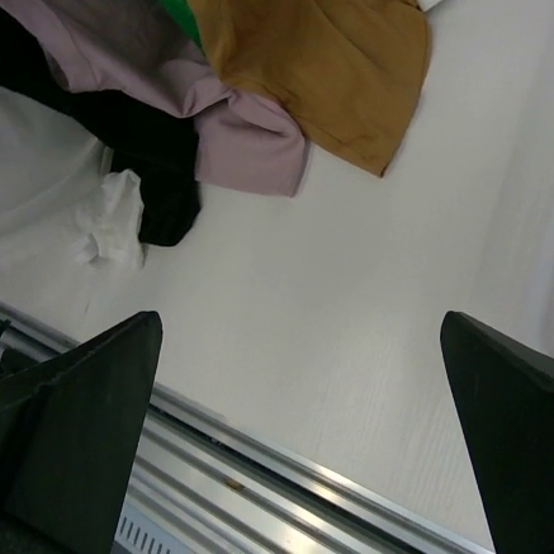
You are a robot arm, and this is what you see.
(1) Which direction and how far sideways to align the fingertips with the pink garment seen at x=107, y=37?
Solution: Left 174 millimetres.
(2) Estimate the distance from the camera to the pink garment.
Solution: 439 millimetres.
